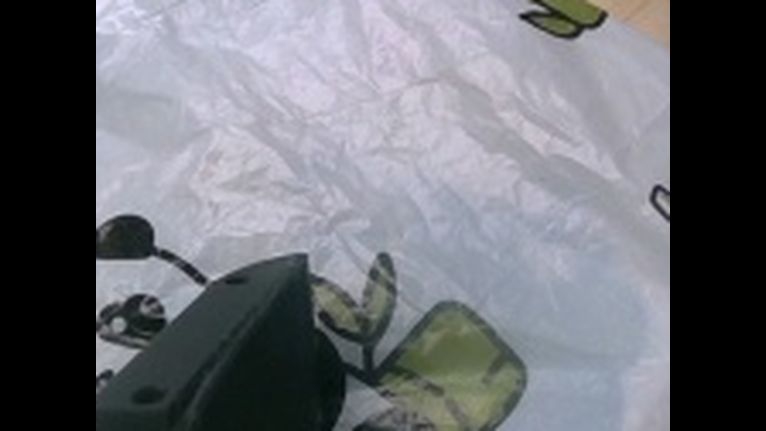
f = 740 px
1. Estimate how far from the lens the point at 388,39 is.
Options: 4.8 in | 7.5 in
4.8 in
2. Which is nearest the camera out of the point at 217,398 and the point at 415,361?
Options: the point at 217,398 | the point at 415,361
the point at 217,398
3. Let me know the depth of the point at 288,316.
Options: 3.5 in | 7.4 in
3.5 in
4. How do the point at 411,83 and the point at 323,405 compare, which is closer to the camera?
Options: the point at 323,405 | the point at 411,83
the point at 323,405
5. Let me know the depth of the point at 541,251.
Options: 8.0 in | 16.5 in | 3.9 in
3.9 in
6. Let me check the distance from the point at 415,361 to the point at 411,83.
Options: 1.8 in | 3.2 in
1.8 in
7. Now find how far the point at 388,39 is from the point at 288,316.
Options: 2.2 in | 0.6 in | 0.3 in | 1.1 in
2.2 in
